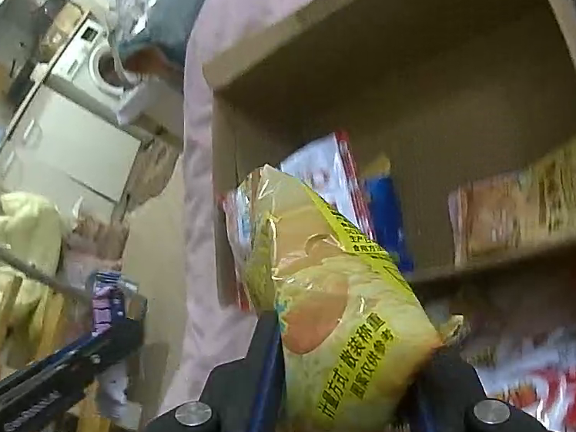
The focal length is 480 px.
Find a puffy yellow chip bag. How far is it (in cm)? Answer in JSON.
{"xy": [359, 336], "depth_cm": 9.1}
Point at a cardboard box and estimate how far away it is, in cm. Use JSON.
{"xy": [448, 58], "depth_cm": 34.9}
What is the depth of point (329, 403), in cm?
9.3
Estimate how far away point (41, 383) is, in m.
0.171
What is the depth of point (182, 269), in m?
1.686
